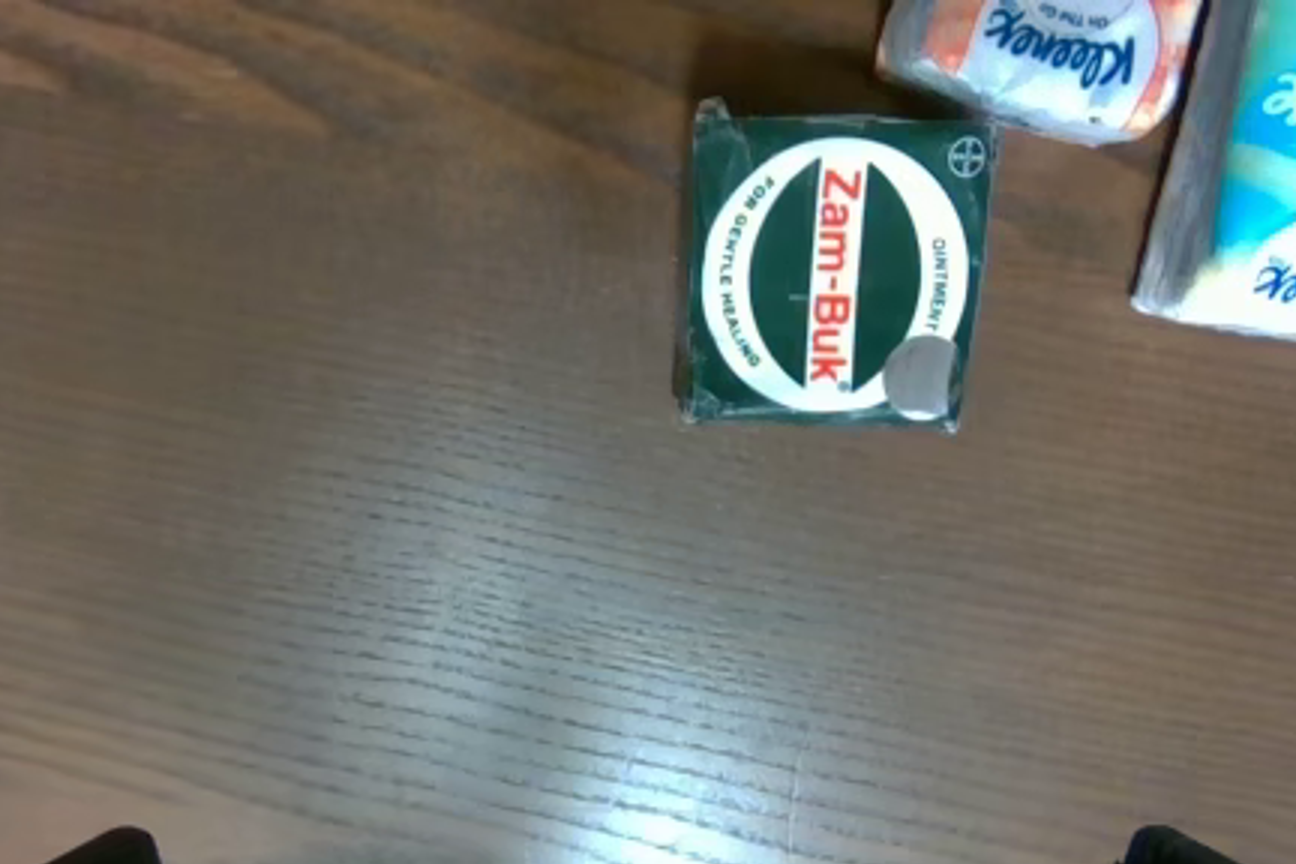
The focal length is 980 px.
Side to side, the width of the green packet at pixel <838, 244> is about 5.9 centimeters.
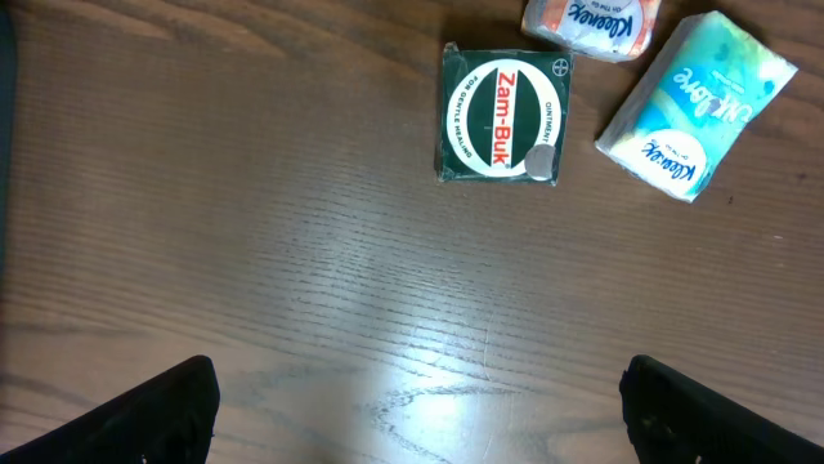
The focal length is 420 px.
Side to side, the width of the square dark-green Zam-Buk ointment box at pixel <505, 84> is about 5.9 centimeters.
